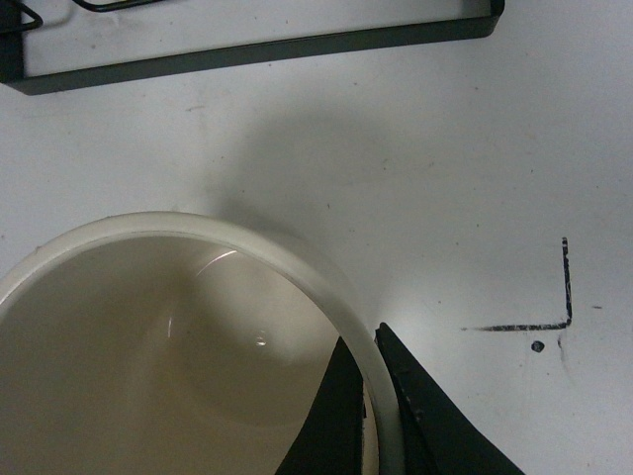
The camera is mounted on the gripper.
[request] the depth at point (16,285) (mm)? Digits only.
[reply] 77
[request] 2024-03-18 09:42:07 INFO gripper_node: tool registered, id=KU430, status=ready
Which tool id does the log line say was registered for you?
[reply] The registered tool id is KU430.
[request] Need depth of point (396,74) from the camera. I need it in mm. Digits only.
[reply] 173
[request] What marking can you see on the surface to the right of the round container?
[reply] Black corner lines and a dot
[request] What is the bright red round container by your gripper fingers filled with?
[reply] The round container is cream-coloured, not bright red, and it looks empty.
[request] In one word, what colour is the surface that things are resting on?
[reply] White
